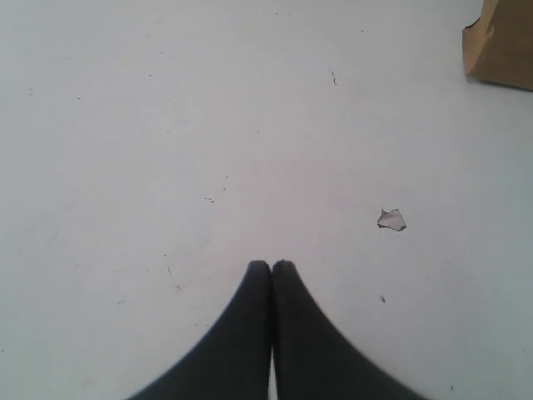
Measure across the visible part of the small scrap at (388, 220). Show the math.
Real size: about 2.0 cm
Opposite edges: (377, 220), (404, 220)
Size in the image = 404 - 377 = 27 px
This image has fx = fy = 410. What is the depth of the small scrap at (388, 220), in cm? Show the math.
Distance = focal length * real size / size in the image = 410 * 2.0 / 27 = 30.4 cm
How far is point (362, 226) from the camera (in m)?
0.31
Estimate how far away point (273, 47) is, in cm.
53.2
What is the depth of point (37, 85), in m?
0.46
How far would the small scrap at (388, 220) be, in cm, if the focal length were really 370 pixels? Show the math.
Distance = focal length * real size / size in the image = 370 * 2.0 / 27 = 27.4 cm
